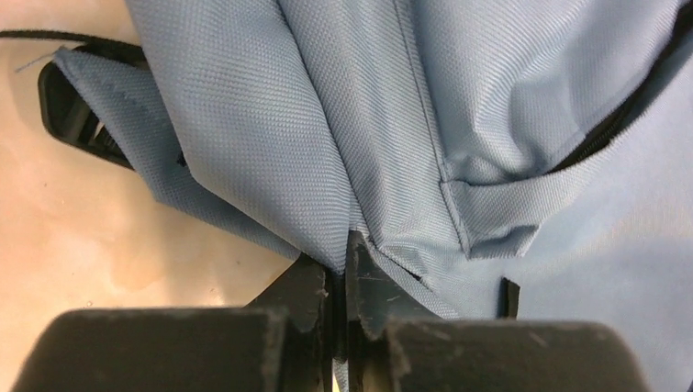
depth reading for pixel 45,135: 11.6 centimetres
depth reading for the black buckle: 11.7 centimetres
